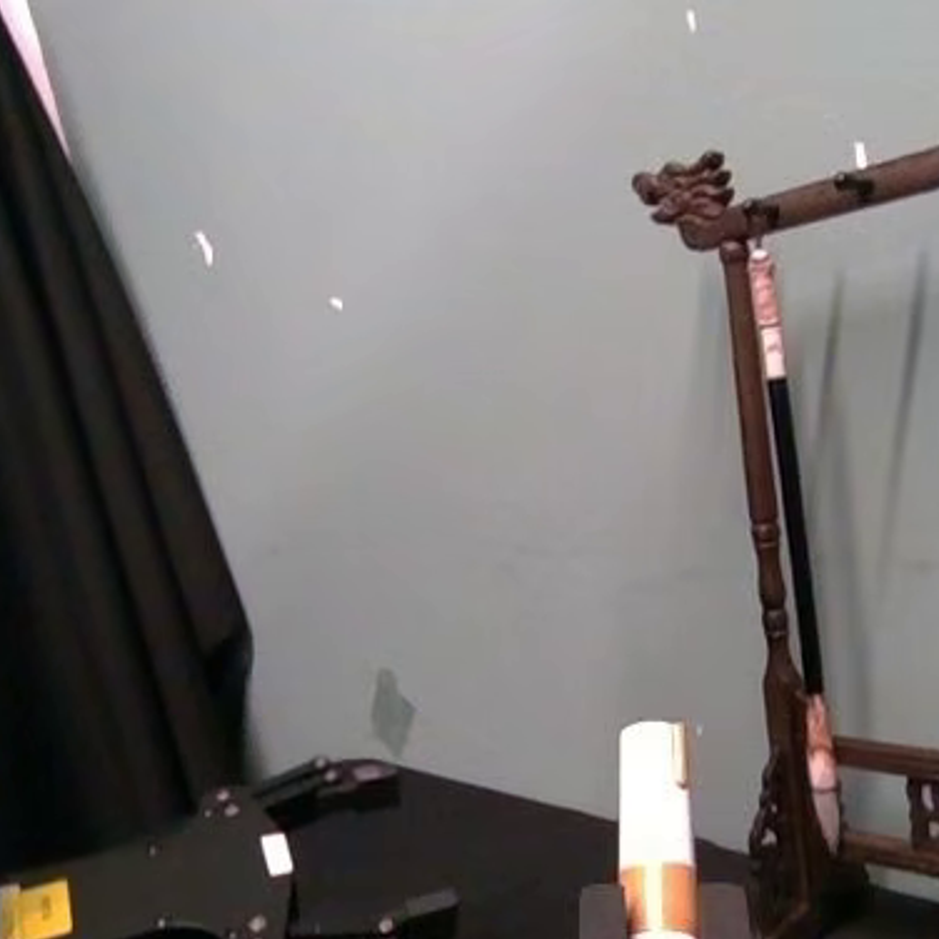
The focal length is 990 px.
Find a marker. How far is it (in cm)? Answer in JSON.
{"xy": [653, 862], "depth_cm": 16.1}
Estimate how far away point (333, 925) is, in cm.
33.1
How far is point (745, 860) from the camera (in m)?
0.562
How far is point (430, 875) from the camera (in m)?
0.610
